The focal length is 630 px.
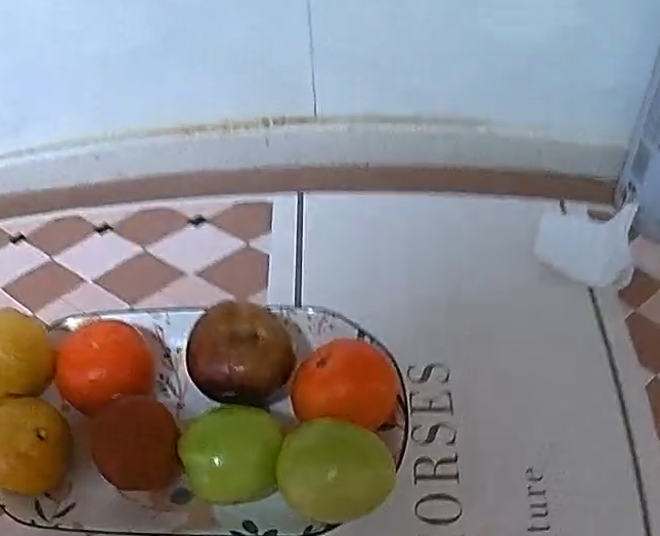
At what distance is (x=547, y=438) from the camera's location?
1.251ft

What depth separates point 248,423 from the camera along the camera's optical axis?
0.327 meters

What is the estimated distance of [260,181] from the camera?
55.0cm

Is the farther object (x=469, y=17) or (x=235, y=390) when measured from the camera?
(x=469, y=17)

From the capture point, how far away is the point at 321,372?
347mm

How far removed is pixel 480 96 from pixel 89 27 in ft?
1.045

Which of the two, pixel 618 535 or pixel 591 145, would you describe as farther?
pixel 591 145

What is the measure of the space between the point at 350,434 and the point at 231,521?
88 mm

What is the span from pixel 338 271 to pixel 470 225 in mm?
121

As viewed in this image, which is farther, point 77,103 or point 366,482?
point 77,103

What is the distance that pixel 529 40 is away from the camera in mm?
474

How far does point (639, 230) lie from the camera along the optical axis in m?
0.510

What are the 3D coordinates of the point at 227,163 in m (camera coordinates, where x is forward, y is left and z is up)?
(0.553, 0.088, 0.095)

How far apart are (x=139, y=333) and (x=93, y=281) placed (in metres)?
0.122

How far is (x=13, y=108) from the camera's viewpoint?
0.503 metres

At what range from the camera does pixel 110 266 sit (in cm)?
48.9

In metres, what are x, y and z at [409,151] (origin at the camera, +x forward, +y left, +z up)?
(0.550, -0.070, 0.104)

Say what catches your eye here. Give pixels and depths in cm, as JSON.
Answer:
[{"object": "dark apple", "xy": [240, 353], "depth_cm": 35.2}, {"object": "oval patterned plate", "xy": [67, 510], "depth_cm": 33.1}]
